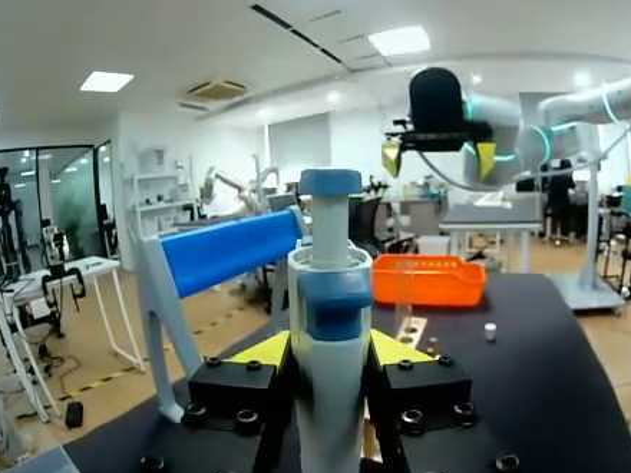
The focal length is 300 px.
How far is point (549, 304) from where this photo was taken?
21.86 inches

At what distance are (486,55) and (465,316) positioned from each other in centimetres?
386.1

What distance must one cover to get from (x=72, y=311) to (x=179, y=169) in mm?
3095

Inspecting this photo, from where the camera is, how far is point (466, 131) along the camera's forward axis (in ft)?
1.052

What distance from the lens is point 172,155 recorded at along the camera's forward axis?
4.801 metres

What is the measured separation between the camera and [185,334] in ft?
0.928

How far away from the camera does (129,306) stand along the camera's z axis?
278.8 centimetres

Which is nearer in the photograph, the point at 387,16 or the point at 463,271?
the point at 463,271

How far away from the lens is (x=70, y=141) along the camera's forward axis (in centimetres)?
408.7

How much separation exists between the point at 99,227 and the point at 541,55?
768.7 centimetres

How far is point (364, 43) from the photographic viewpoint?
115.05 inches

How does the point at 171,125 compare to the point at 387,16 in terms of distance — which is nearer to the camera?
the point at 387,16

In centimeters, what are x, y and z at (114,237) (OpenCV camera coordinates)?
(-379.7, 6.6, 483.6)

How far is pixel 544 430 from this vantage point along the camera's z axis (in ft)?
0.788

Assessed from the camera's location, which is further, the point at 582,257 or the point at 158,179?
the point at 158,179

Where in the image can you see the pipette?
(327, 277)

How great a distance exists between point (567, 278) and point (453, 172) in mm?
3072

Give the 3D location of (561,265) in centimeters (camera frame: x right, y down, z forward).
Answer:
(282.7, 39.0, 266.8)
